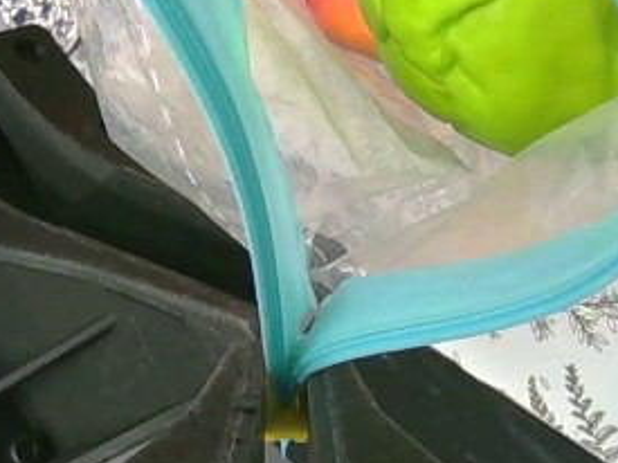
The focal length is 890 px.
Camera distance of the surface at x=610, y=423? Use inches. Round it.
11 inches

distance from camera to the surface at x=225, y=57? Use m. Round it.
0.11 metres

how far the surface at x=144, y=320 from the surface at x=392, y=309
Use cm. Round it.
5 centimetres

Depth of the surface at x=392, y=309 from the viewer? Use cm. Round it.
14 centimetres

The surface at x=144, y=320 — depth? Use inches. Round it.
6 inches

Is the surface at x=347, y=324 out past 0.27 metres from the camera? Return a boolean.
false

